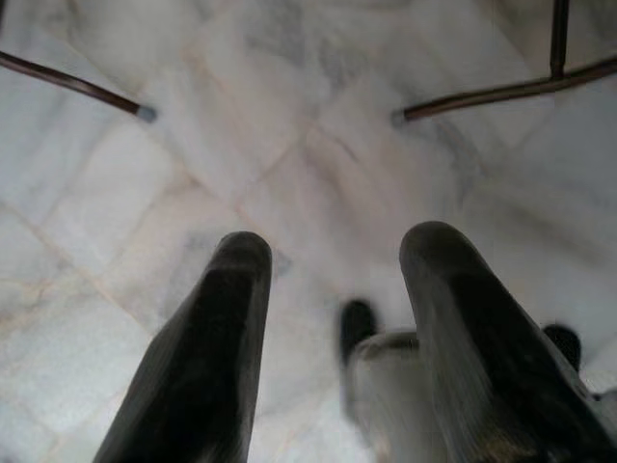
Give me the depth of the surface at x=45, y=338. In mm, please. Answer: about 654 mm
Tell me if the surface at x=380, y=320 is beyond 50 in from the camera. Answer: no
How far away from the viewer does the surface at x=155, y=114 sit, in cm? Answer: about 67.7 cm
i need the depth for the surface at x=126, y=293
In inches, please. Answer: about 25.8 in
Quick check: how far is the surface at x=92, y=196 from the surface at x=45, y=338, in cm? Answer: about 24.9 cm
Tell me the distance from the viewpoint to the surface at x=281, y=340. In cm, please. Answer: about 64.0 cm
